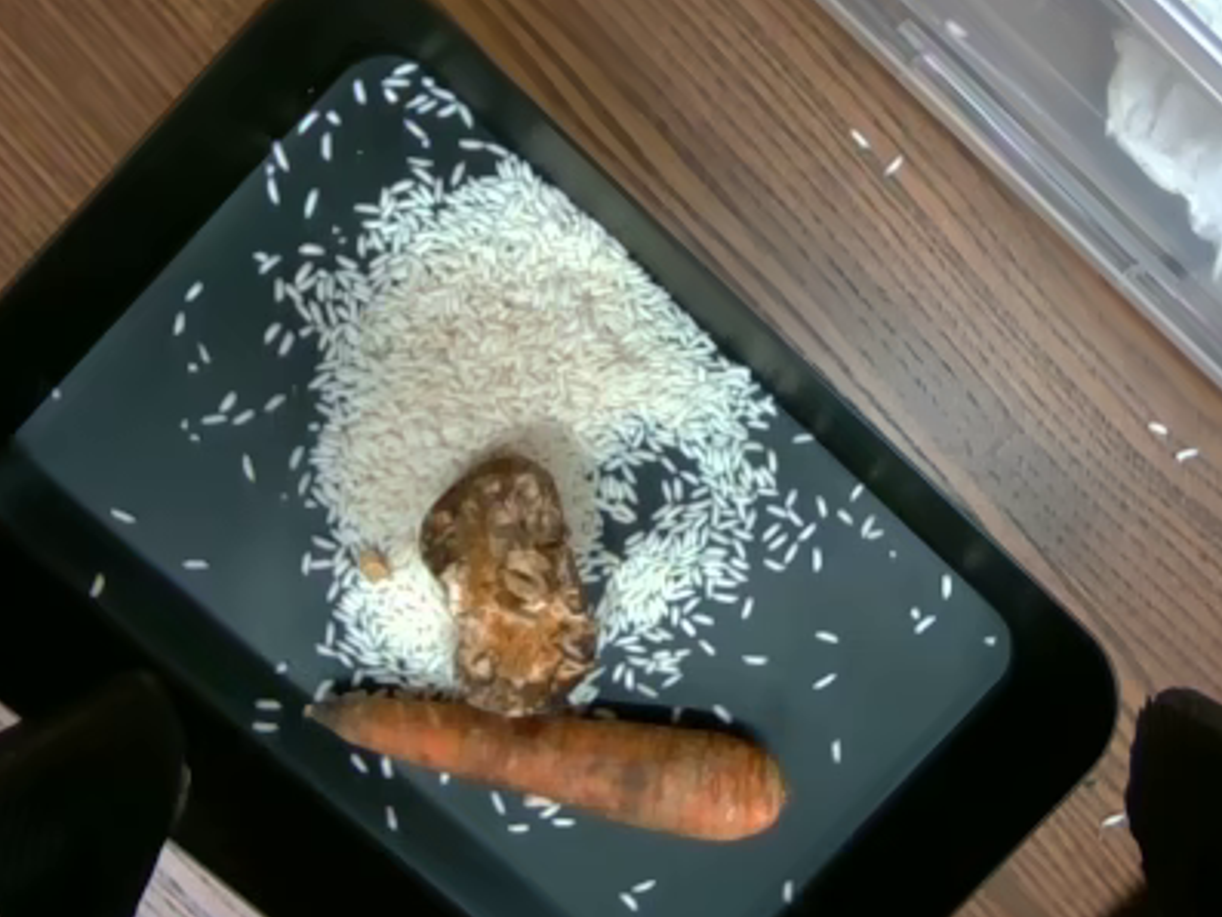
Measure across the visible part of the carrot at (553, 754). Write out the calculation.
True size ≈ 12.6 cm
Endpoints: (316, 707), (784, 801)
Apparent size = √((784 - 316)² + (801 - 707)²) = 477 px
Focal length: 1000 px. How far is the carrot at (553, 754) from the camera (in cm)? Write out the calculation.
Distance = focal length · true size / apparent size = 1000 · 12.6 / 477 = 26.4 cm
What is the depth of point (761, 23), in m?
0.27
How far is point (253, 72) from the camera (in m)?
0.24
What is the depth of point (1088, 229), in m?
0.27
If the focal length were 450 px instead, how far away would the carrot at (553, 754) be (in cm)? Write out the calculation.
Distance = focal length · true size / apparent size = 450 · 12.6 / 477 = 11.9 cm
